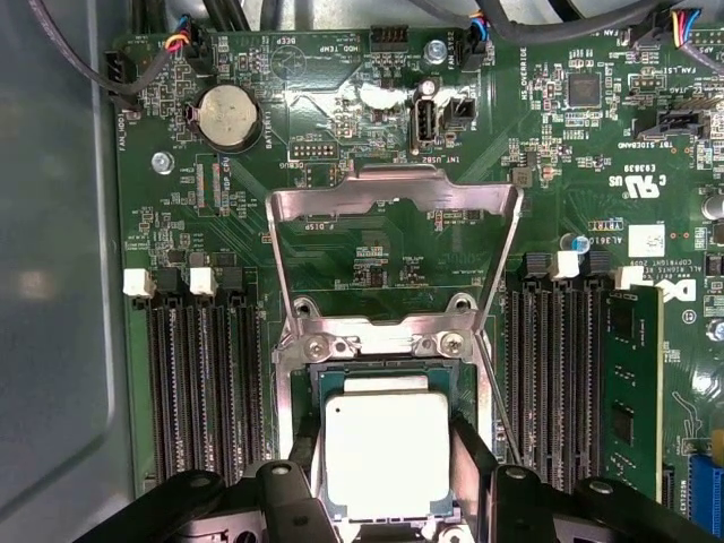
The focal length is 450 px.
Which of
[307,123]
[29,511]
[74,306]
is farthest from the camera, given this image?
[307,123]

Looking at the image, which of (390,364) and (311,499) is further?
(390,364)

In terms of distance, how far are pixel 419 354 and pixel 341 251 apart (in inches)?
1.78

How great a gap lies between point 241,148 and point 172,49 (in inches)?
1.38

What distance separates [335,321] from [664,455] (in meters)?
0.132

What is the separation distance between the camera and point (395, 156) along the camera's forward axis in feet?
0.515

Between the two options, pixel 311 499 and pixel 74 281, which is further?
pixel 74 281

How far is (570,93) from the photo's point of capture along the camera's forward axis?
0.512 feet

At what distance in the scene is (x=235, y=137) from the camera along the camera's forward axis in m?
0.150

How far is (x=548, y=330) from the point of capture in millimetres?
157

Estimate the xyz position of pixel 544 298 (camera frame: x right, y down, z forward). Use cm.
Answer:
(6.4, 0.6, 15.5)

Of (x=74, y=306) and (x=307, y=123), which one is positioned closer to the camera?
(x=74, y=306)

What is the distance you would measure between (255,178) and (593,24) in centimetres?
12.5

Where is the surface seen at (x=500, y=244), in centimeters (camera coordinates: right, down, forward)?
(4.9, -1.2, 15.7)

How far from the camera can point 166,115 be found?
15.4cm

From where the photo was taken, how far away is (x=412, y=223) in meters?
0.158

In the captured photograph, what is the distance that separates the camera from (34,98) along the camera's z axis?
0.119 m

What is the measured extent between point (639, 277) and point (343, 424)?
10.7cm

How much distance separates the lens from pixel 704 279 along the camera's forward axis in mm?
161

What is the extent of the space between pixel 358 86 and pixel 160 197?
0.259 ft

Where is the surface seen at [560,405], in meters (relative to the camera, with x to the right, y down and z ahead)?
(0.072, 0.045, 0.159)

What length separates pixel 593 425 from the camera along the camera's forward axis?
158mm

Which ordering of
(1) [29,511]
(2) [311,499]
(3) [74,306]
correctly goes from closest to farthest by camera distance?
(2) [311,499] → (1) [29,511] → (3) [74,306]
